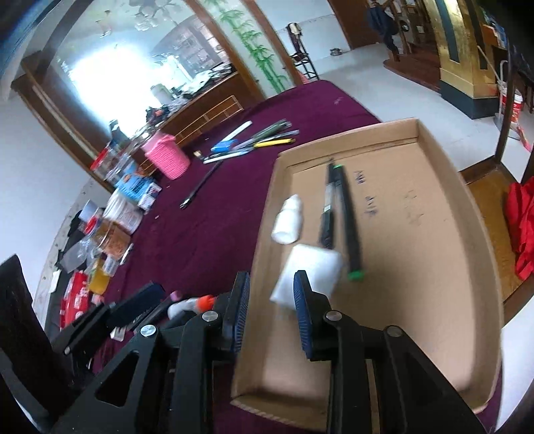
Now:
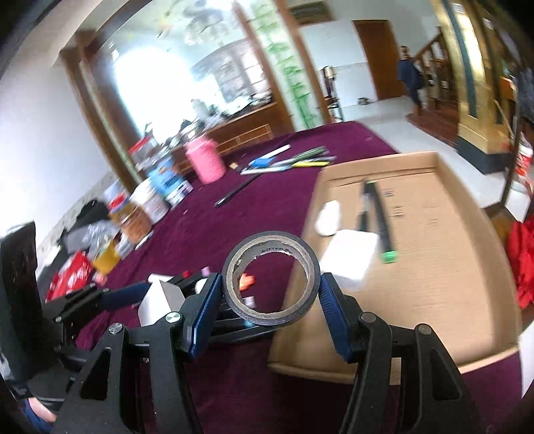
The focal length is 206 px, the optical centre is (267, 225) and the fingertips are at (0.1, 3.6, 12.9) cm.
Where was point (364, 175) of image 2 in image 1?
[332, 155]
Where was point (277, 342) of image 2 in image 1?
[240, 371]
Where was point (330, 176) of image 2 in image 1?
[289, 161]
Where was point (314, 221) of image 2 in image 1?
[271, 227]
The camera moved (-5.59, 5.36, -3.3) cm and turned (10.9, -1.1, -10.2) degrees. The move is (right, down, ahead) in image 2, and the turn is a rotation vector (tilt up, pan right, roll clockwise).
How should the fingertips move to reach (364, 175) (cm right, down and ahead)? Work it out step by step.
Match in image 1: (332, 155)
Lens distortion: large, but it has little effect on this depth
Corrected for the turn = (332, 155) rotated by (-10.9, 1.1, 10.2) degrees = (341, 208)
Shift in y = 208 - 175 = 33 px
Pixels from centre = 208 - 225 = -17 px
Depth = (focal length * move down - pixels from centre * move ahead) / shift = (206 * 5.36 - (-17) * (-3.3)) / 33 = (1104.16 - 56.1) / 33 = 1048.06 / 33 = 31.8 cm
Right of the camera ~ 16.7 cm
Down from the camera ~ -8.6 cm
From the fingertips = (right, down, depth) - fingertips = (16.7, -8.6, 31.8) - (0.1, 3.6, 12.9) = (16.6, -12.2, 18.9) cm
Between the fingers? no
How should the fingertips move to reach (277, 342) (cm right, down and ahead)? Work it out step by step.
Match in image 1: (240, 371)
Lens distortion: too large to triangulate
Estimated depth ~ 14.5 cm
Right of the camera ~ 0.8 cm
Down from the camera ~ 9.3 cm
From the fingertips = (right, down, depth) - fingertips = (0.8, 9.3, 14.5) - (0.1, 3.6, 12.9) = (0.7, 5.7, 1.6) cm
Between the fingers? no
